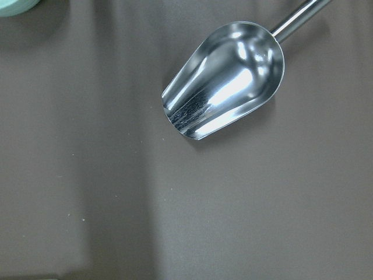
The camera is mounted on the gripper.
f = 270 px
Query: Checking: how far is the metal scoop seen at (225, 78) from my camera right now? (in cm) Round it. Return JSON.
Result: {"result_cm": 31}
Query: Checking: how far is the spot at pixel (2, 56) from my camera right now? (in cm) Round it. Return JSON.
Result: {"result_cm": 34}
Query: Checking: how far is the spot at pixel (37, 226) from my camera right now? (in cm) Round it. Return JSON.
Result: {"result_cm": 34}
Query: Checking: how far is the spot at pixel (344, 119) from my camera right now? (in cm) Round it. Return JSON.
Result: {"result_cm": 33}
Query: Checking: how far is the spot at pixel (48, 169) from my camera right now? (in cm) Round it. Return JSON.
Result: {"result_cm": 34}
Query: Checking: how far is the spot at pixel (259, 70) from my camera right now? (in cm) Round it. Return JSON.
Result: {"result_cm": 31}
